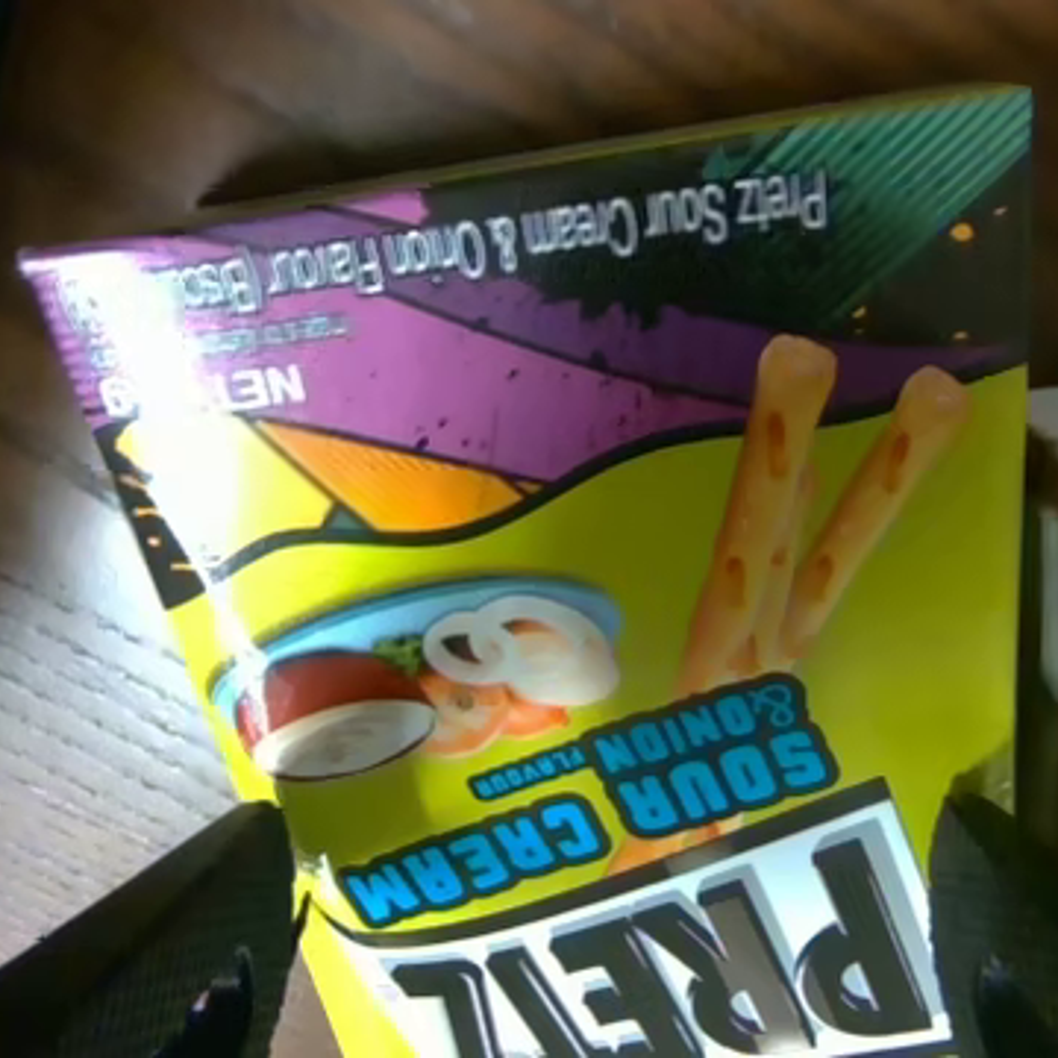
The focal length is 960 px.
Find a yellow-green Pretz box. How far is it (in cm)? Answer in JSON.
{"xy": [559, 415], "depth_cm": 8.2}
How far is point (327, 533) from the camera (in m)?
0.088
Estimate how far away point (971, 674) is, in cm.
8.9
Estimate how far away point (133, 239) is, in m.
0.079
